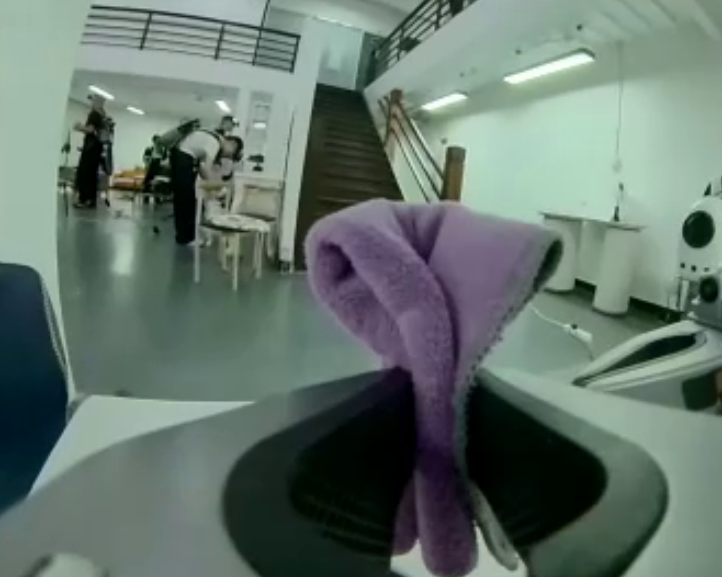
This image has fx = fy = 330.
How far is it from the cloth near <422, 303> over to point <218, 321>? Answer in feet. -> 6.4 ft
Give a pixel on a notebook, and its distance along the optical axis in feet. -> not in frame
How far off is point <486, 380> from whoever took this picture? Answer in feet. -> 0.3 ft
